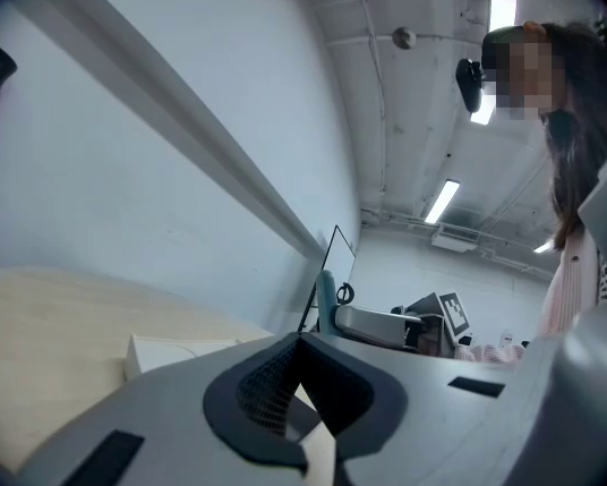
The distance from the camera to the spot at pixel x=285, y=154 is 103.0 centimeters.
From the spot at pixel x=249, y=198 to the spot at pixel x=345, y=263 it is 165.8 centimeters.
The direct distance between the spot at pixel x=352, y=194 and the spot at pixel x=195, y=315 works out to 269.3 centimeters.
The depth of the spot at pixel x=352, y=194 is 270.7 centimeters.
From where the picture was taken, the spot at pixel x=249, y=198 is about 105.5 centimeters away.
